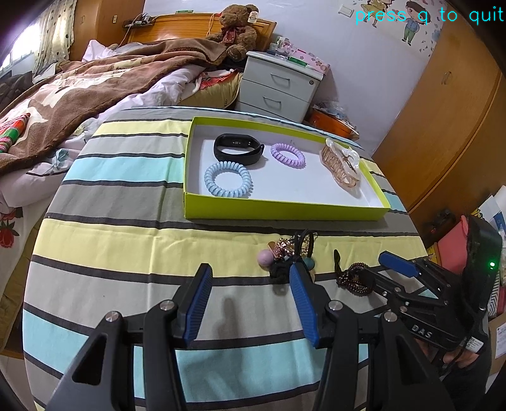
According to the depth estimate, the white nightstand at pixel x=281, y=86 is 80 centimeters from the camera.
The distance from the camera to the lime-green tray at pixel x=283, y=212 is 19 centimeters.
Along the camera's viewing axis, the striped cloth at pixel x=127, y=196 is 17 centimeters out.
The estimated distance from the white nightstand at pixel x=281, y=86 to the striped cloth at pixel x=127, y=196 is 94 centimeters.
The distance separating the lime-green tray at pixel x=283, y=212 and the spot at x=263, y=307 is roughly 9 centimeters.
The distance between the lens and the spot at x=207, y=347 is 12 centimeters.
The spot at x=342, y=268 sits 19 centimeters from the camera.
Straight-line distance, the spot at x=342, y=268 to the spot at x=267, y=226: 9 centimeters.
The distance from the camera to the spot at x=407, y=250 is 24 centimeters.
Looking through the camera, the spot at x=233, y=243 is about 17 centimeters away.
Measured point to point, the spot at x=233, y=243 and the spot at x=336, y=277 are 11 centimeters apart.
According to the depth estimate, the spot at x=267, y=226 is 19 centimeters from the camera.
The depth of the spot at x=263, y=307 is 14 centimeters.
